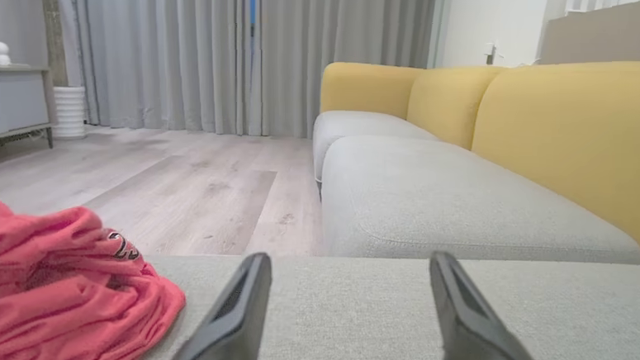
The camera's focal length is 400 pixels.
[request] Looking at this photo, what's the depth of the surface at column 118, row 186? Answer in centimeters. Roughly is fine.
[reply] 201 cm.
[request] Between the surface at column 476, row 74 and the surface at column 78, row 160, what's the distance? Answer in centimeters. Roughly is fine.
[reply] 220 cm.
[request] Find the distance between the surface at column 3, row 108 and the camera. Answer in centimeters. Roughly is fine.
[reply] 228 cm.
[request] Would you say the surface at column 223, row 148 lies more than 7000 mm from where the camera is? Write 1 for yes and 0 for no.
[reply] 0
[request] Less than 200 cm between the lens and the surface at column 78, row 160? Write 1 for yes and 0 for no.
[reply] 0
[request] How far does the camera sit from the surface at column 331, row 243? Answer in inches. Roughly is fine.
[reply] 33 in.
